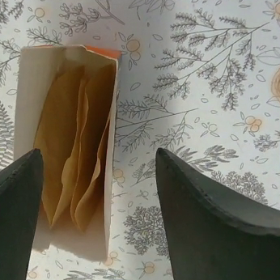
Should the hand be moved left or right to match up with the open box at pixel column 28, row 100?
Left
How far does the hand have to reach forward to get level with the open box at pixel column 28, row 100? Answer in inches.
Approx. 2.3 inches
